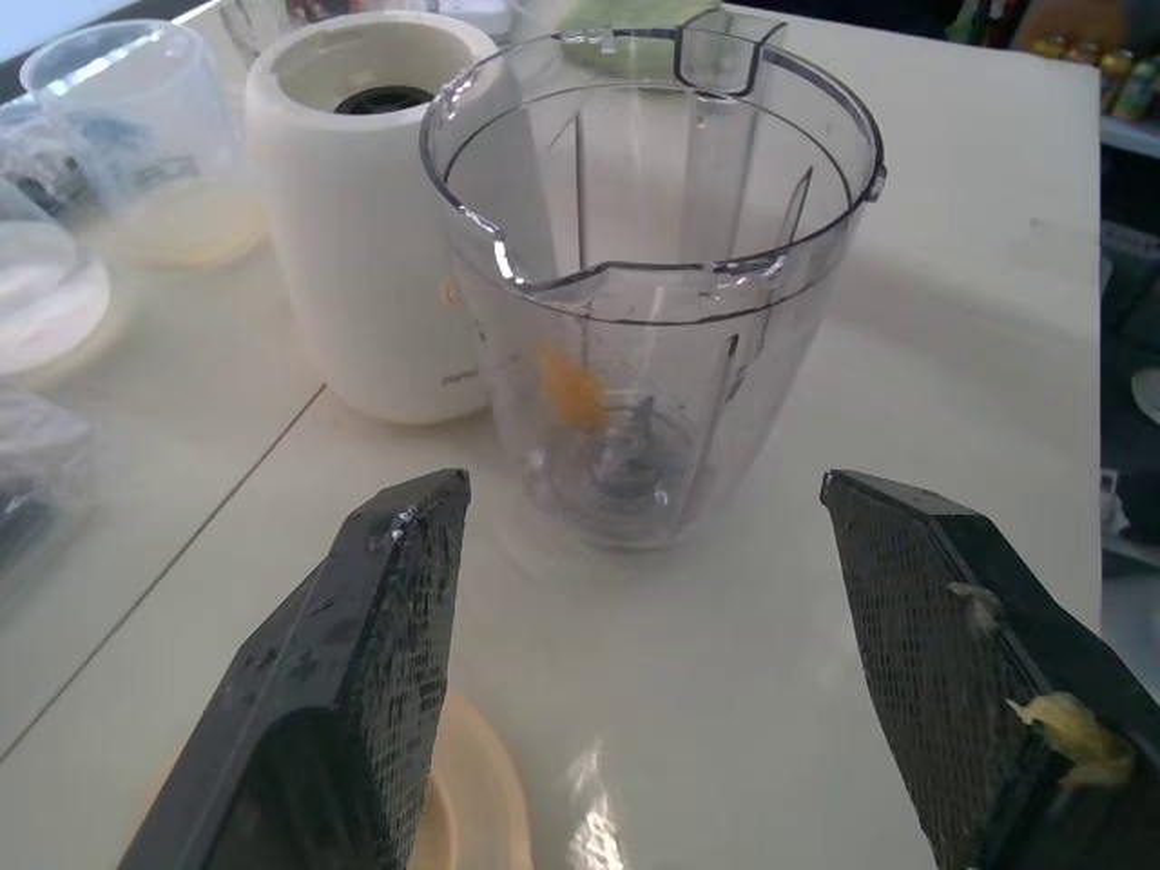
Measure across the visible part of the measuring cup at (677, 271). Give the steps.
Actual span ≈ 10.7 cm
Edge pixels: (475, 325), (855, 224)
Span in pixels = √((855 - 475)² + (325 - 224)²) = 393 px
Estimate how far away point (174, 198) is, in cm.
42.5
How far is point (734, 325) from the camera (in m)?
0.18
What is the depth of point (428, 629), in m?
0.08
